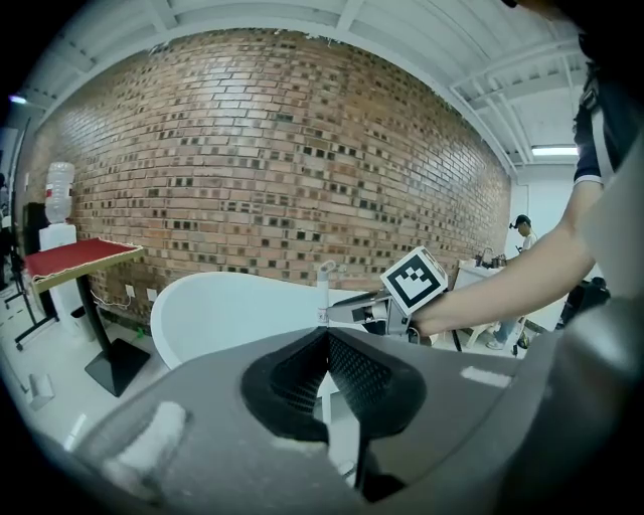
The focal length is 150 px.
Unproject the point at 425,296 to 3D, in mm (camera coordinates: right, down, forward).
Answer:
(128, 55, 168)

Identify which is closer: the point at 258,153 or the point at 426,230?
the point at 258,153

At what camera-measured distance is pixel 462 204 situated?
1150mm

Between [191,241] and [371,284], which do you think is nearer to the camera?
[191,241]

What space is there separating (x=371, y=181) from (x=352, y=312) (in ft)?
2.901

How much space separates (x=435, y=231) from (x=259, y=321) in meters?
1.433

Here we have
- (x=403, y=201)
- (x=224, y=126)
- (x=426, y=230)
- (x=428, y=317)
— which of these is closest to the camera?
(x=428, y=317)

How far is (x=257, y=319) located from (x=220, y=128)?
105.1cm

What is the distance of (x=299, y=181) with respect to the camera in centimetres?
78.3

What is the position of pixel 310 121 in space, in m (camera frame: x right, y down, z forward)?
(-0.076, -0.756, 0.708)

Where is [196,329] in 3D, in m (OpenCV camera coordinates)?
(-0.458, 0.276, 0.422)

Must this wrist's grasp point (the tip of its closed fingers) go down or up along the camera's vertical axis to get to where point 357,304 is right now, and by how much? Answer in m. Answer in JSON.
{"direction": "down", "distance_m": 0.028}

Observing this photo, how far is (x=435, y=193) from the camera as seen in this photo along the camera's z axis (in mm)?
1031

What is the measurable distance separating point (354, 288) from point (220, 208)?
960 mm

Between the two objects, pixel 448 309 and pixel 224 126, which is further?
pixel 224 126

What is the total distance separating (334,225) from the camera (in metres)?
0.892

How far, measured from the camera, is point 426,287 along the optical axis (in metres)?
0.169

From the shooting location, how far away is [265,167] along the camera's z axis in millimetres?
720

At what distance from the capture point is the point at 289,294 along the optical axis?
84.8 cm

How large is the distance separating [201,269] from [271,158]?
0.741 metres

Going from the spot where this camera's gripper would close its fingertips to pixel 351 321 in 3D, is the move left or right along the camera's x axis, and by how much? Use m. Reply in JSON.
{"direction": "right", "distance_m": 0.038}

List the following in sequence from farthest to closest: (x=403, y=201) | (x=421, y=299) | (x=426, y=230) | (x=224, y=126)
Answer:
(x=426, y=230), (x=403, y=201), (x=224, y=126), (x=421, y=299)

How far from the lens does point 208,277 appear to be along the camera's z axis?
61.2 cm

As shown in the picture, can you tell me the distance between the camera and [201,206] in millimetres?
678

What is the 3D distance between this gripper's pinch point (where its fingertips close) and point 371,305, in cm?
13.2

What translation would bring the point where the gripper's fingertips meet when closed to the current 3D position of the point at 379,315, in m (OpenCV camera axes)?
(0.078, 0.042, 0.106)

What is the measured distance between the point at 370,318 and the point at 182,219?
1009mm
